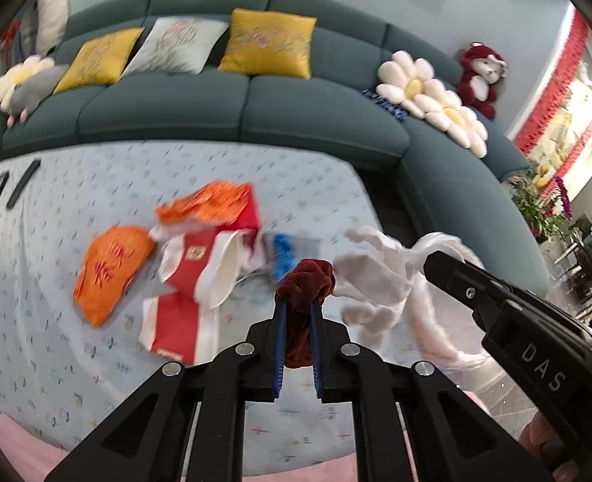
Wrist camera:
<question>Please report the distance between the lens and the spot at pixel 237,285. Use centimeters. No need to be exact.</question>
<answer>30 centimeters.</answer>
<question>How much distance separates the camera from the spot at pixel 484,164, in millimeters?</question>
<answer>The depth is 1079 millimeters.</answer>
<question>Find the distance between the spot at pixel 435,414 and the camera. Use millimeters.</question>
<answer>I'd estimate 45 millimeters.</answer>
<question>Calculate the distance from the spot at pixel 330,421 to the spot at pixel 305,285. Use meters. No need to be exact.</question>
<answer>It comes to 0.21 meters.</answer>
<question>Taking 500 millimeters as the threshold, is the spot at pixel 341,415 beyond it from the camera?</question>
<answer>No.</answer>
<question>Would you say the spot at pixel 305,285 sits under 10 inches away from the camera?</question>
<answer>Yes.</answer>
